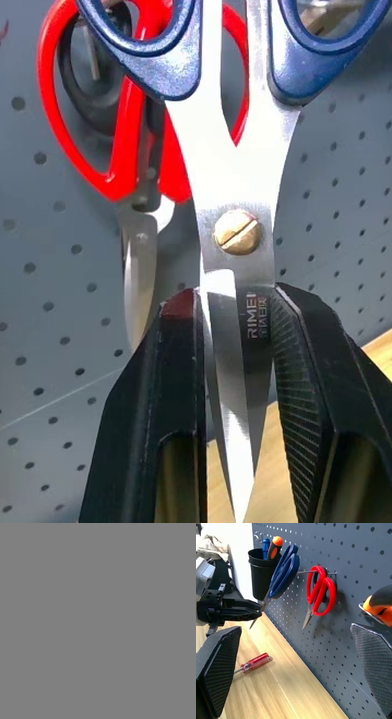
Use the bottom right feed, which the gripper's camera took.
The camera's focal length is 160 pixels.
Query: How far back from the lens is the spot at (360, 571) (inches)? Digits only.
Result: 9.4
Query: 20 inches — is the spot at (292, 709) closer than that to the camera?
Result: yep
Query: Let me check the distance from the spot at (225, 671) to the spot at (362, 578). [inches] Digits only.
Result: 8.9
Query: is the spot at (327, 712) closer than 30 inches to the camera
Result: yep
Query: Tell me the distance between the spot at (208, 694) and the spot at (360, 571). [inches] Digits only.
Result: 9.5
Query: Depth reading at the spot at (225, 671) (inches)? Digits only.
Result: 2.9
Query: Report the depth value at the spot at (208, 694). [inches] Digits only.
Result: 2.3
